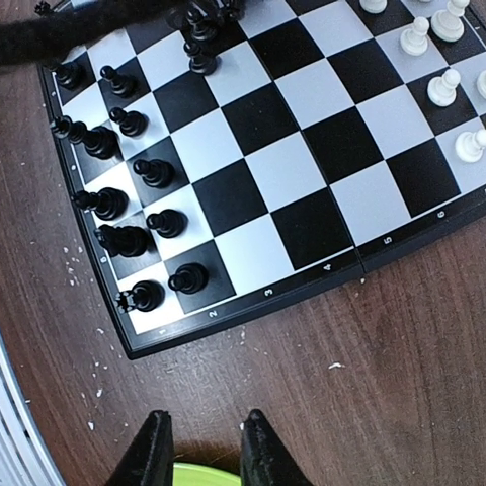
Prompt: Does the ray from the fingers go within 1.5 in of the board at x=320, y=171? Answer yes or no.
Response: No.

Prompt: how far the dozen white chessmen at x=446, y=86 from gripper fingers
Roughly is fine.
Response: 7 in.

Prompt: Which way should the end effector shift to line up with the green plate at x=187, y=475, left or right?
Response: Left.

Prompt: left/right + up/down from the gripper axis to the black pawn at x=169, y=223
Roughly is fine.
Response: Left: 1 in / up: 1 in.

Prompt: Along the approach vector, what's the offset from the TCP to the board at x=320, y=171? Roughly is fine.
Response: 4 in.

Prompt: tell me up or down in the wrist image to point at the green plate at x=187, y=475
Response: Down.

Prompt: how much further forward from the jaw tips to the green plate at x=187, y=475
Roughly is fine.
Response: 2 in.

